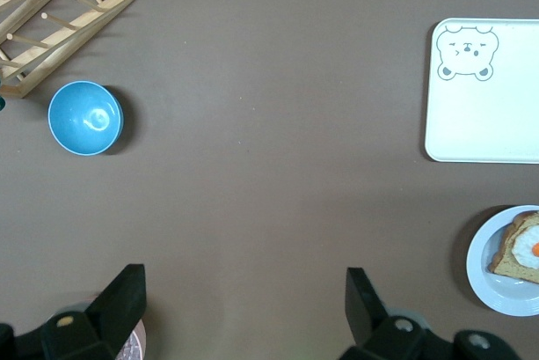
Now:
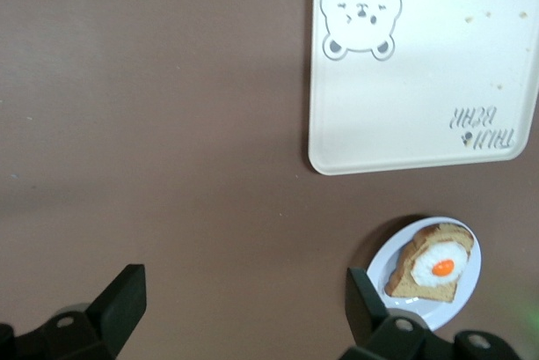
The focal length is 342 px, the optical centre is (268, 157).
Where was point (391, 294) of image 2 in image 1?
[494, 271]
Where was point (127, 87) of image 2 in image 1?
[310, 93]
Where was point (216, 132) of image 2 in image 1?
[361, 125]
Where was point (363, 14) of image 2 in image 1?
[468, 49]
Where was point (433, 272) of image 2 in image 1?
[534, 252]
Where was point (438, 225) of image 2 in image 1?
[536, 211]
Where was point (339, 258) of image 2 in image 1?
[447, 233]
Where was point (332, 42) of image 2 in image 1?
[445, 68]
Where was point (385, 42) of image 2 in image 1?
[485, 68]
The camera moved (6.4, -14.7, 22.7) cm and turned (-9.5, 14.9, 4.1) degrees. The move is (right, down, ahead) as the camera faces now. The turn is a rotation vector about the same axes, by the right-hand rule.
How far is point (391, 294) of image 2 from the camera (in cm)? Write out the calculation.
Match in image 1: (494, 271)
Lens distortion: small
Corrected for the turn = (494, 271) rotated by (9.5, -14.9, -4.1) degrees = (382, 190)
Parallax in y = 190 - 294 = -104 px
Pixels from centre = 190 - 157 = 33 px
Depth = (focal length · move down - pixels from centre · move ahead) / parallax = (342 · (-14.7) - 33 · 22.7) / (-104) = (-5027.4 - 749.1) / (-104) = -5776.5 / (-104) = 55.5 cm
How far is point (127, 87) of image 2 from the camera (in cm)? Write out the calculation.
Match in image 1: (310, 93)
Lens distortion: small
Corrected for the turn = (310, 93) rotated by (9.5, -14.9, -4.1) degrees = (213, 31)
Parallax in x = 213 - 127 = 86 px
Pixels from centre = 213 - 268 = -55 px
Depth = (focal length · move right - pixels from centre · move ahead) / parallax = (342 · 6.4 - (-55) · 22.7) / 86 = (2188.8 - (-1248.5)) / 86 = 3437.3 / 86 = 40.0 cm
